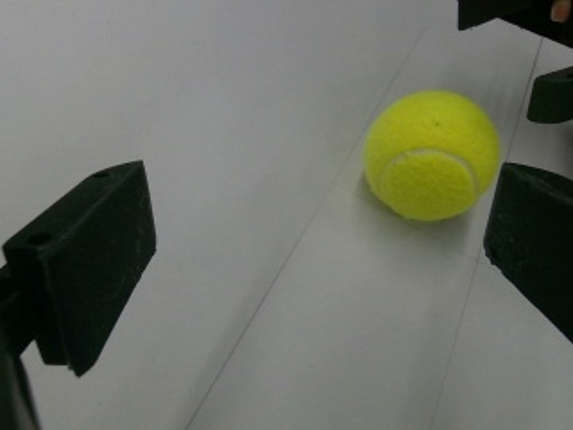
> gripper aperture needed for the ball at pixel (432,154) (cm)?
~6.4 cm
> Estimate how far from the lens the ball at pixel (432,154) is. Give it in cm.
~17.5 cm
